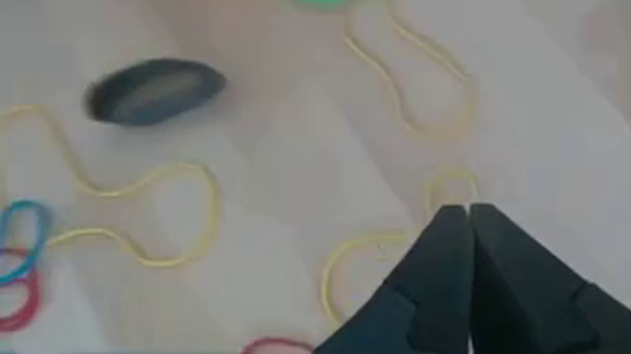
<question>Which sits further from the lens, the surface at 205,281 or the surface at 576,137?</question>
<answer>the surface at 205,281</answer>
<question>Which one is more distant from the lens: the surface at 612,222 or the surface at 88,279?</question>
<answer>the surface at 88,279</answer>
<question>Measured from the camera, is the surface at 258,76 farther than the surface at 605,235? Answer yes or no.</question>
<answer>yes</answer>
